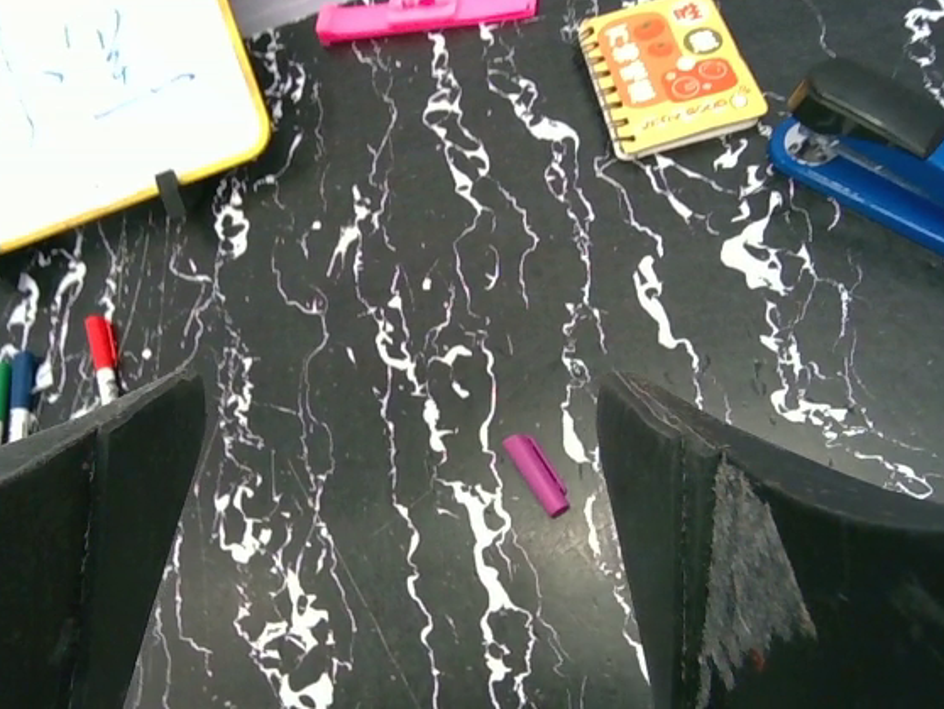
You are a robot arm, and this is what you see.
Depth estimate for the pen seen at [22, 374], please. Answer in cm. ~43.6 centimeters
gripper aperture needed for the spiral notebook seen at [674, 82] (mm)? ~83 millimeters
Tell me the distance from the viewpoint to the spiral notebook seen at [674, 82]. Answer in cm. ~37.9 centimeters
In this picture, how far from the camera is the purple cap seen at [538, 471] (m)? ~0.317 meters
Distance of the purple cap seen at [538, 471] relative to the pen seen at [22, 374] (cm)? ~34.5 centimeters
